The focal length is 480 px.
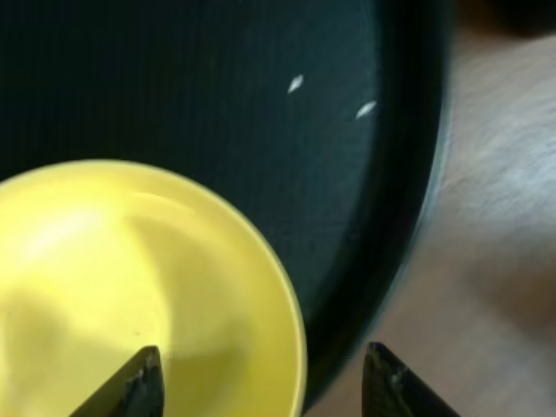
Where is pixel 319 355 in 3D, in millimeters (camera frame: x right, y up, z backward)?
(16, -57, -188)

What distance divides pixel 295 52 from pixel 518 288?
5.53 inches

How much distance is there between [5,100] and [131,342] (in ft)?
0.345

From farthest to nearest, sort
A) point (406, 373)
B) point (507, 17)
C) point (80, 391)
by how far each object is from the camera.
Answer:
point (507, 17)
point (80, 391)
point (406, 373)

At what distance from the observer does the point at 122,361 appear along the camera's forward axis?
18.5cm

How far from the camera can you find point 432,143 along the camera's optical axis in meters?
0.191

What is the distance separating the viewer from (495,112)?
0.696 ft

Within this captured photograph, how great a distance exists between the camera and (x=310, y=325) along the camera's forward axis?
0.196 metres

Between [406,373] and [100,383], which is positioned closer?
[406,373]

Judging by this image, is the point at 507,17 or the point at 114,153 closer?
the point at 114,153

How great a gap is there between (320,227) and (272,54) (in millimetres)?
74

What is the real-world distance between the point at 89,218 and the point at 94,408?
0.121m

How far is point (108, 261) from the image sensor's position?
0.595 ft

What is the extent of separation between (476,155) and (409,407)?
16.6 centimetres

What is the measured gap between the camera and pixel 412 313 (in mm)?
207

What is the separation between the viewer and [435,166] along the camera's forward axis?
0.190 meters

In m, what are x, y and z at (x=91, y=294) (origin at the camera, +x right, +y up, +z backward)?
(-0.071, -0.033, -0.181)

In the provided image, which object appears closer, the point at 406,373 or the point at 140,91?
the point at 406,373

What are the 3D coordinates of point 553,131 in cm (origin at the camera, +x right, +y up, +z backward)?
(12.3, 3.5, -21.6)

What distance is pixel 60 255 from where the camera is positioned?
0.178 m

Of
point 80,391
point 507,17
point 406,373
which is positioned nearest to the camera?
point 406,373

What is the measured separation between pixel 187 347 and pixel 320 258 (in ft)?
0.208

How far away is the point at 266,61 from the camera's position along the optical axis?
196 mm
